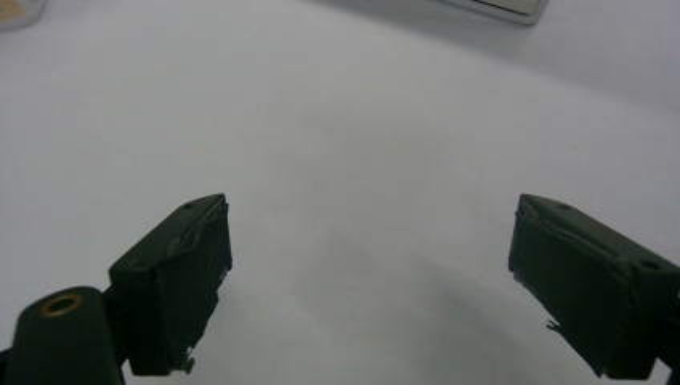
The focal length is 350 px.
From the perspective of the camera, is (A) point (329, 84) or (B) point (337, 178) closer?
(B) point (337, 178)

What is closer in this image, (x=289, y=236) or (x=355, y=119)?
(x=289, y=236)

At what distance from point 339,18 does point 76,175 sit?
16.4 centimetres

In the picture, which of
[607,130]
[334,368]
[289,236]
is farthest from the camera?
[607,130]

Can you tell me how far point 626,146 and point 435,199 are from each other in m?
0.093

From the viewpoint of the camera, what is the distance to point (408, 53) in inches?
7.57

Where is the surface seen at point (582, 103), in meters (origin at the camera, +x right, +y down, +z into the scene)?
(0.119, -0.043, 0.170)

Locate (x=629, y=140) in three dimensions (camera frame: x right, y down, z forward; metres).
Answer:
(0.132, -0.024, 0.158)

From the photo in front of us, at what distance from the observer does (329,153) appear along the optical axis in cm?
16.0

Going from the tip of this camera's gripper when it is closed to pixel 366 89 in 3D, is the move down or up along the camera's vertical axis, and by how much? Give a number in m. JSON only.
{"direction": "up", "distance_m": 0.060}

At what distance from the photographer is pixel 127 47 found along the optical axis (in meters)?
0.204

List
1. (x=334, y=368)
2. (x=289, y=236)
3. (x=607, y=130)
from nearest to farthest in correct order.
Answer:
(x=334, y=368) → (x=289, y=236) → (x=607, y=130)

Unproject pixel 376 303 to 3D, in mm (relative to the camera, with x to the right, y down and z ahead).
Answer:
(13, 41, 126)

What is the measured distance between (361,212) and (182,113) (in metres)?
0.106

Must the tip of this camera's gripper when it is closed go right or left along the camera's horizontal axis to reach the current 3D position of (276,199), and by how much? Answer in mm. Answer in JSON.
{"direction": "left", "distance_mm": 36}

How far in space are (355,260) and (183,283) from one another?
7.5 cm

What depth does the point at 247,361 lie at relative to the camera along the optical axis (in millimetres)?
118

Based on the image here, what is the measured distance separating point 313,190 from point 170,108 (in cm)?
9.1

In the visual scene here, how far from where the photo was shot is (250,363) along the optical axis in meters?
0.117

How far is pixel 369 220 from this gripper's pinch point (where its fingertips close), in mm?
31

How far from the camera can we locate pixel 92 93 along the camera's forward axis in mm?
185

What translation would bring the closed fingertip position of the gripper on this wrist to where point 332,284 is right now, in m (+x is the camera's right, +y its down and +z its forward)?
(-0.011, 0.028, 0.018)

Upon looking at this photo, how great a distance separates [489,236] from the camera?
0.451ft

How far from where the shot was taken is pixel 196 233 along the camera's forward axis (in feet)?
0.251

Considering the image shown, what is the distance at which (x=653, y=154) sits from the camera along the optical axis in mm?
153

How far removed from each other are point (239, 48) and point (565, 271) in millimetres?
192
